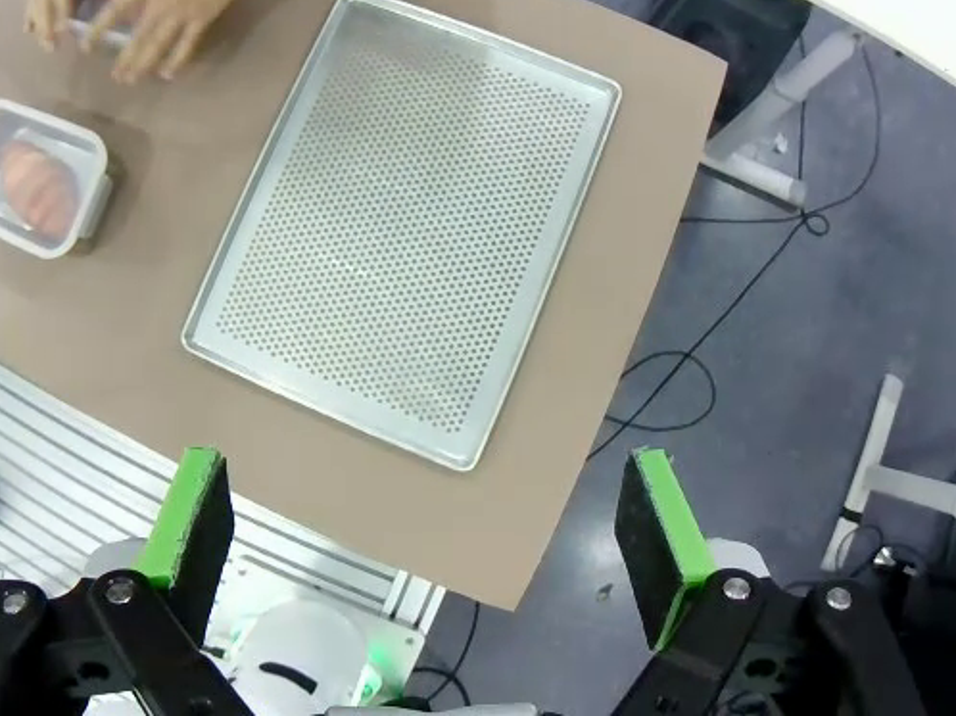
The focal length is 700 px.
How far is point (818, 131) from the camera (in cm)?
155.1
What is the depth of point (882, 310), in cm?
148.4
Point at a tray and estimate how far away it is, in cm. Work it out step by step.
Location: (406, 227)
Endpoints: (323, 413), (484, 31)
Apparent size = sqrt((484 - 323)^2 + (413 - 31)^2) = 415 px
Physical size: about 40.9 cm
Depth = focal length * physical size / apparent size = 700 * 40.9 / 415 = 69.0 cm
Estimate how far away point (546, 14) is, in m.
0.684
